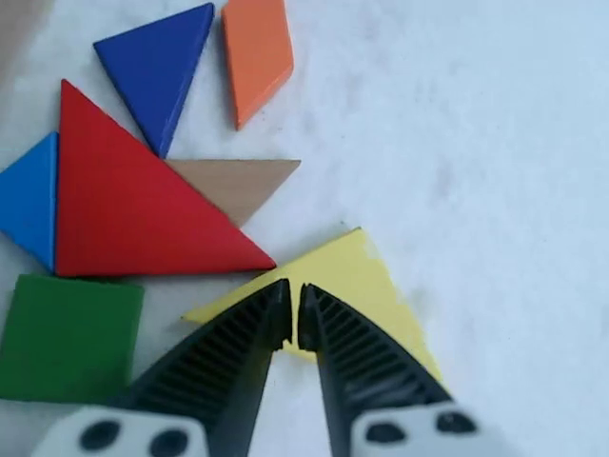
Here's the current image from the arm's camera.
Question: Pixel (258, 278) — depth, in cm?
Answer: roughly 14.9 centimeters

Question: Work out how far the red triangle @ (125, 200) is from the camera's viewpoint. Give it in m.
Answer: roughly 0.139 meters

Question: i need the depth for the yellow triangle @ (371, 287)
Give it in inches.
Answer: roughly 6.2 inches

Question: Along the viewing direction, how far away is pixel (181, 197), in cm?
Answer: roughly 14.4 centimeters

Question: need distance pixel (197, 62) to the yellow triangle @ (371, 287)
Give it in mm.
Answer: roughly 105 millimeters

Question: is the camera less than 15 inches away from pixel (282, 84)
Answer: yep

